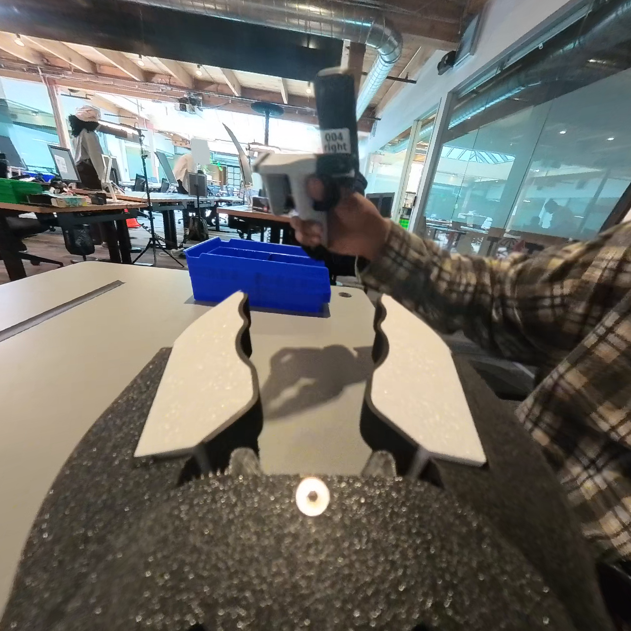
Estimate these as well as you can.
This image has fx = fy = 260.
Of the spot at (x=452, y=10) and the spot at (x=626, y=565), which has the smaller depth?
spot at (x=626, y=565)
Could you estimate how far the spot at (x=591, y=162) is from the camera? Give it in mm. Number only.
1742
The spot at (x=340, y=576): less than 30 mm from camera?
No
